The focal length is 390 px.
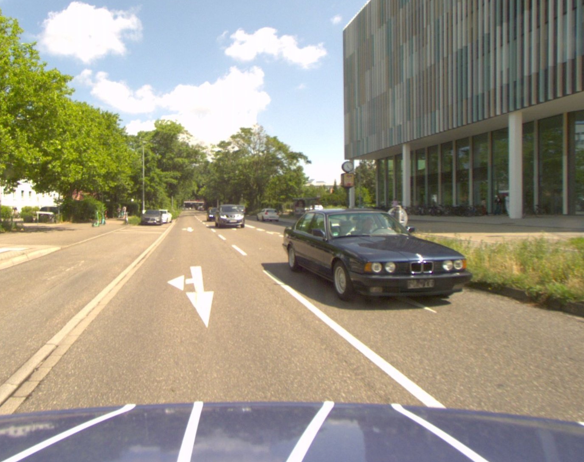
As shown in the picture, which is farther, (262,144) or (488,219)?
(262,144)

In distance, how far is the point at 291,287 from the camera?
26.0ft

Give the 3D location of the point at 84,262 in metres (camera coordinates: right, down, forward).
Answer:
(-6.23, 0.99, 10.54)

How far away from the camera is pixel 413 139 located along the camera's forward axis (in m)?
44.9

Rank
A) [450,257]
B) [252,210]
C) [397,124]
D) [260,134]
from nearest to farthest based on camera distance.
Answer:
1. [450,257]
2. [397,124]
3. [260,134]
4. [252,210]

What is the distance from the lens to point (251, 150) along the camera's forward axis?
68.4 metres

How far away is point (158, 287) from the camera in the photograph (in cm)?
781

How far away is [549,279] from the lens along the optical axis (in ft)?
21.8

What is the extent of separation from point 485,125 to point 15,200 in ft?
188

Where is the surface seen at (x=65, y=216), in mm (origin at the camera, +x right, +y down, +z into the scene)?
(-19940, -1159, 30433)

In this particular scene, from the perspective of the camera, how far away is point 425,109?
43.0 m

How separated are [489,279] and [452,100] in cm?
3567

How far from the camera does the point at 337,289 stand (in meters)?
6.53

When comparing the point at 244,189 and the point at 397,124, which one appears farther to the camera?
the point at 244,189

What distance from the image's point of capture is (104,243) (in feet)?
53.1

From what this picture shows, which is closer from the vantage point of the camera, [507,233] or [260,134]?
[507,233]

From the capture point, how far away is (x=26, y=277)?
26.4 feet

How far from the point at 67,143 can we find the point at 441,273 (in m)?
18.5

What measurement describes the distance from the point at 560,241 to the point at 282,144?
52026mm

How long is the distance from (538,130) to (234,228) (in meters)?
26.8

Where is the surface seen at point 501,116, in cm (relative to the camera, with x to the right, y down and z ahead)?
(1552, -901, 3431)

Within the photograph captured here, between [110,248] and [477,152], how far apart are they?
45.4 meters

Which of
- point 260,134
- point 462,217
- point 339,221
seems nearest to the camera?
point 339,221
